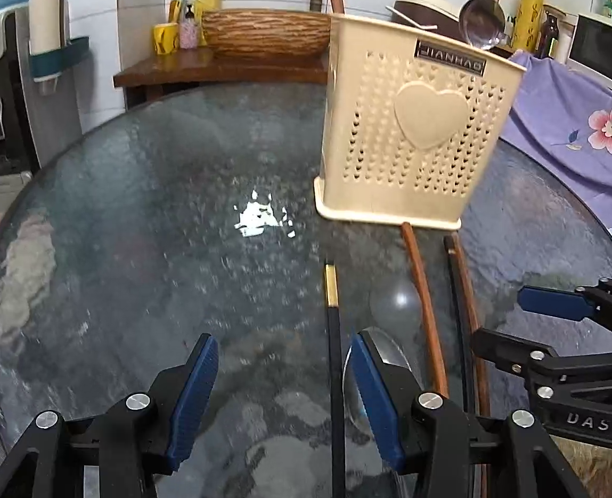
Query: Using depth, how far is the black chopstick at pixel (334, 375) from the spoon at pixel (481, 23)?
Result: 0.278 m
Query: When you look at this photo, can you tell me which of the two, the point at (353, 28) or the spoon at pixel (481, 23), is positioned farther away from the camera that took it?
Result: the spoon at pixel (481, 23)
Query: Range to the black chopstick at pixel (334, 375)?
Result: 0.165 m
